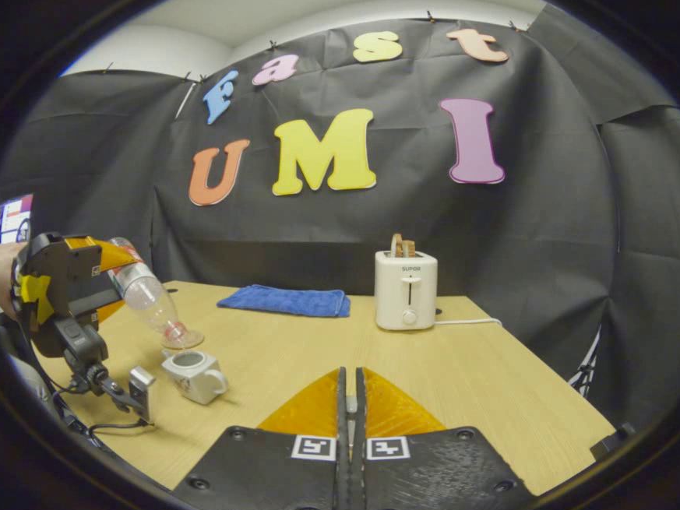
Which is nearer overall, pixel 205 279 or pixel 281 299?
pixel 281 299

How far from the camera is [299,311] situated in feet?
1.950

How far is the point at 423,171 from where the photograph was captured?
608mm

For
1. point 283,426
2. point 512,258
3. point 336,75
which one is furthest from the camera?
point 336,75

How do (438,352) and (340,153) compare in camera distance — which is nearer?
(438,352)

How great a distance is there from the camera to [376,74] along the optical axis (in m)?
0.644

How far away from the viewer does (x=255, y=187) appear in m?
0.831

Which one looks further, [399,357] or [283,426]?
[399,357]

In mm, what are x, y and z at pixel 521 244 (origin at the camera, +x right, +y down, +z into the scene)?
(486, -35, 538)

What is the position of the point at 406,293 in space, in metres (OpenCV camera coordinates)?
(0.129, 0.084, 0.461)

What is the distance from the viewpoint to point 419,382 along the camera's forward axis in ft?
0.925

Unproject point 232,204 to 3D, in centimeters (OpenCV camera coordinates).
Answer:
(-41.0, -21.8, 86.3)

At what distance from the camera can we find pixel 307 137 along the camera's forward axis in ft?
2.462

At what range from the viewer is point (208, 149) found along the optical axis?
35.95 inches

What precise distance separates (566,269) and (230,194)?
1.154m

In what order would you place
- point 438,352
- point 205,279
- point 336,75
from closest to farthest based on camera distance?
point 438,352
point 336,75
point 205,279

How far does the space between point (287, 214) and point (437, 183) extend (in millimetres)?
473

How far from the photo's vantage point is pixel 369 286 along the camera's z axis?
2.404ft

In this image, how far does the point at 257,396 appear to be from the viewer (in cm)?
25.5

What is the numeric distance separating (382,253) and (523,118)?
2.034 feet

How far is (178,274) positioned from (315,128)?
92.6 cm

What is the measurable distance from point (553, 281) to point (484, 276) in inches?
8.36

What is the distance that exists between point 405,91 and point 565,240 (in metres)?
0.696
